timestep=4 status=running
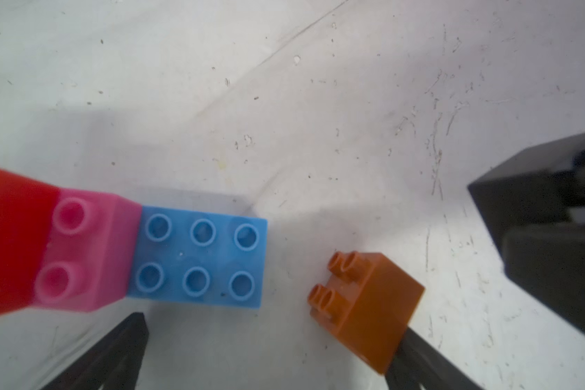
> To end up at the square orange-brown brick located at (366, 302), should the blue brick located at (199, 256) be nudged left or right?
right
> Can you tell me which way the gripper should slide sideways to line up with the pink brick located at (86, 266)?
left
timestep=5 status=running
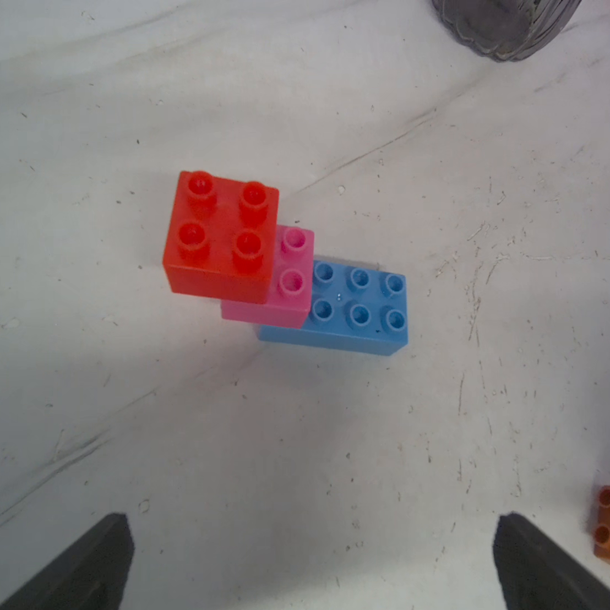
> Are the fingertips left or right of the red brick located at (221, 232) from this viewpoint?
right
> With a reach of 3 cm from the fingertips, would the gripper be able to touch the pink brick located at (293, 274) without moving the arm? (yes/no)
no
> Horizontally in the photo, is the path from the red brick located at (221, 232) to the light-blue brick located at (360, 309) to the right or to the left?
right
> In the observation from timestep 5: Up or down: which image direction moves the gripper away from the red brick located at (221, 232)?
down
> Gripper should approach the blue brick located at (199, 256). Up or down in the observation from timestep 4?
up
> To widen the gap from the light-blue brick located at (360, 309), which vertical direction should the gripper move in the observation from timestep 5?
down
